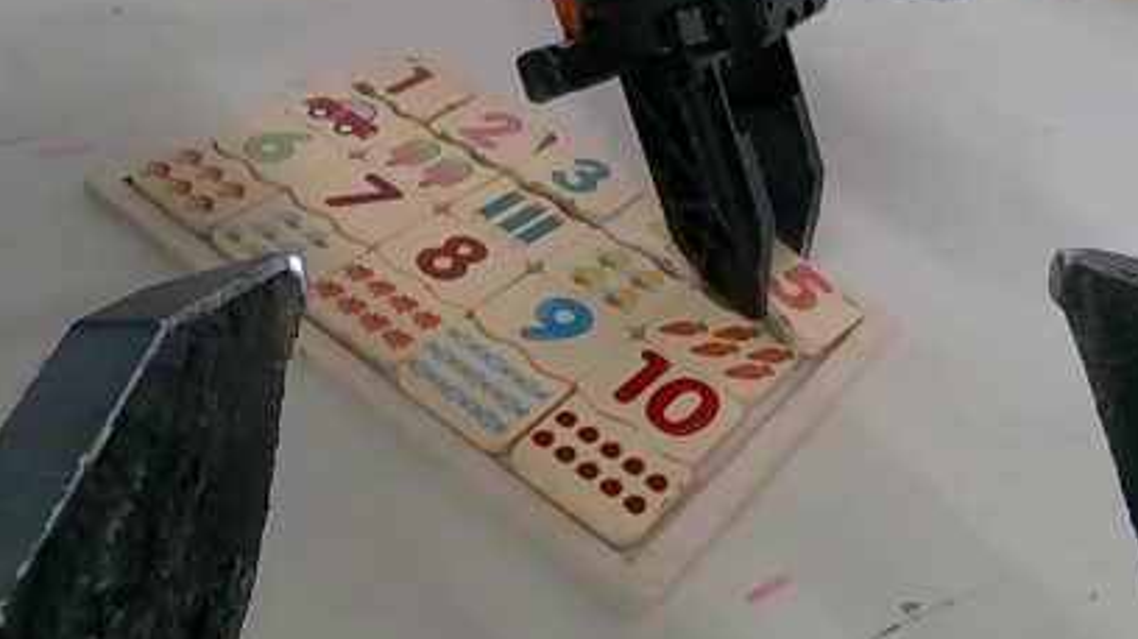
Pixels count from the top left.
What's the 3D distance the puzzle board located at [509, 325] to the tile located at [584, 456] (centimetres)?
4.6 centimeters
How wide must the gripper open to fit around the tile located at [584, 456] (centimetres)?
3.5 centimeters
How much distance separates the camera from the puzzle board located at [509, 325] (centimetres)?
28.4 centimeters
